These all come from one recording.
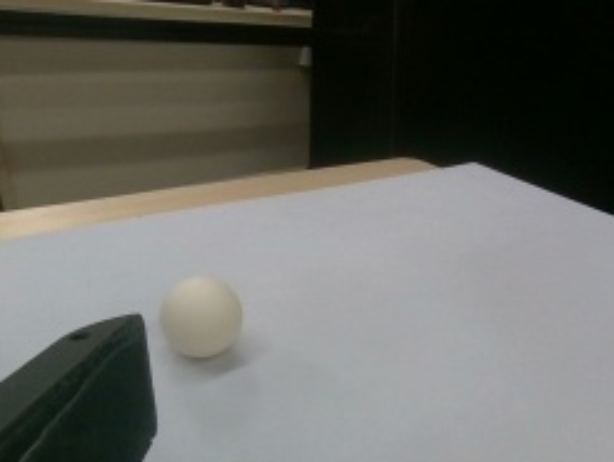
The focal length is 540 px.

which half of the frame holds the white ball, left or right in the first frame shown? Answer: left
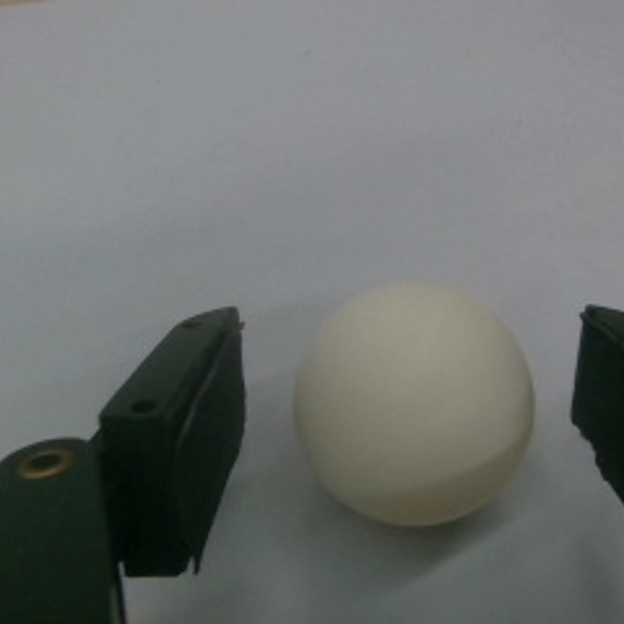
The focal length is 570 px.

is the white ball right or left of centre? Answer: right
